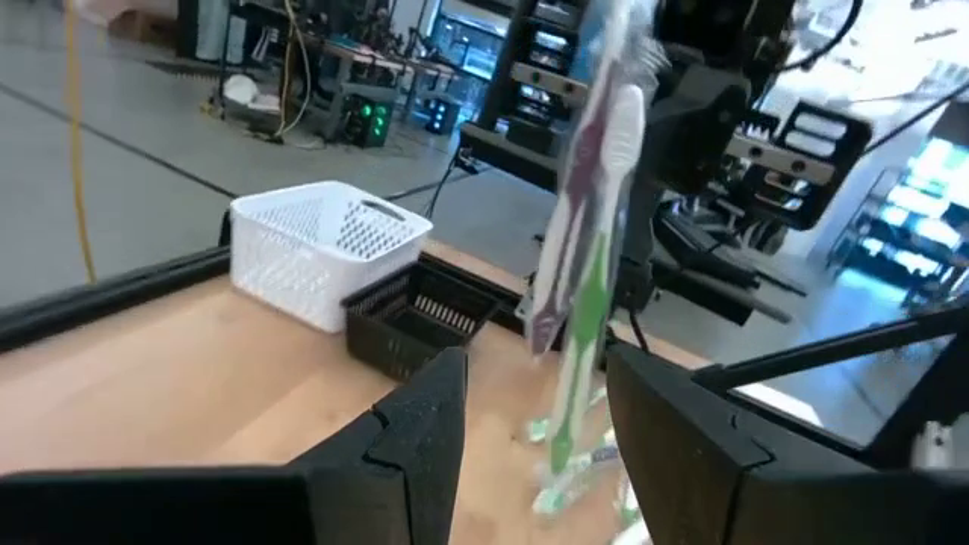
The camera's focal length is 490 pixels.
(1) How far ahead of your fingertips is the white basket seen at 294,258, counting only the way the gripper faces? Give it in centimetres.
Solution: 32.3 cm
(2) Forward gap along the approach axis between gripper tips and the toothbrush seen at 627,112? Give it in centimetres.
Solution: 9.9 cm
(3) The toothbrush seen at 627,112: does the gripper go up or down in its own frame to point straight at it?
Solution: up
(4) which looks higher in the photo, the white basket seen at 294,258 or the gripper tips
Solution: the white basket seen at 294,258
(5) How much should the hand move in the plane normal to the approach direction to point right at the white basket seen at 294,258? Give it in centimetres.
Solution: 18.6 cm to the left; 7.9 cm down
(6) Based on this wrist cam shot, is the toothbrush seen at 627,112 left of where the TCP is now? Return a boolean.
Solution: false
